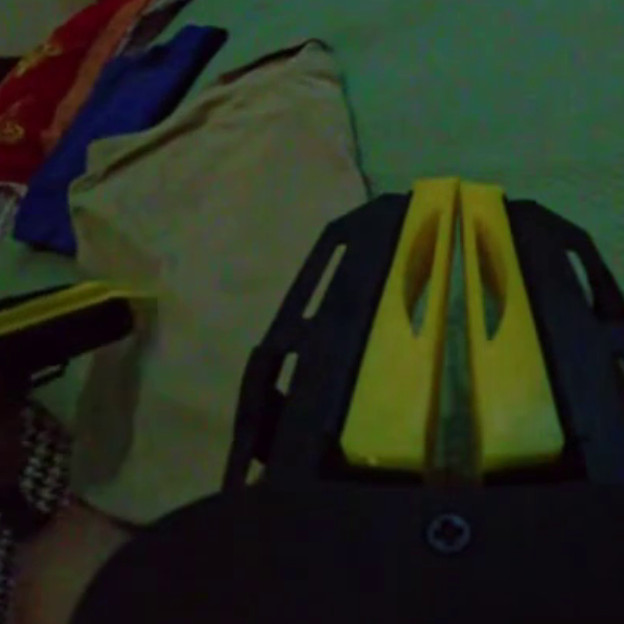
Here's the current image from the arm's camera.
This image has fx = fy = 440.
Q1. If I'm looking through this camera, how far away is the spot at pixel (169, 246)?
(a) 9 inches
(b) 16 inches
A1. b

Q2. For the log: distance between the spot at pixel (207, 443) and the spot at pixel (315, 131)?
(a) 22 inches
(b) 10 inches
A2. b

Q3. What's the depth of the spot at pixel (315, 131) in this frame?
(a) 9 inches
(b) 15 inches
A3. b

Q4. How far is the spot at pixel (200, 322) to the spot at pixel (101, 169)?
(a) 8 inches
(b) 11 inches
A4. b

